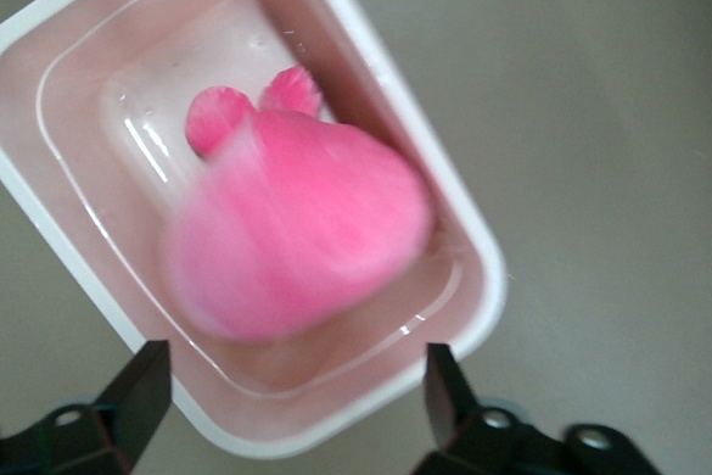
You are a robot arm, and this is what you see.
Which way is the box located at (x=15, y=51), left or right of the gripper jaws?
left
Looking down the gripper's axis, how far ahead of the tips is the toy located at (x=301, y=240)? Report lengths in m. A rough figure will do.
about 0.12 m
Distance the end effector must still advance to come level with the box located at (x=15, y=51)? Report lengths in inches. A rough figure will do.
about 6 in
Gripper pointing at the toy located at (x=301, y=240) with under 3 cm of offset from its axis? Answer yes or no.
yes
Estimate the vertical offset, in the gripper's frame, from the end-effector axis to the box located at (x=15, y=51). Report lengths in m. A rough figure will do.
0.13 m up
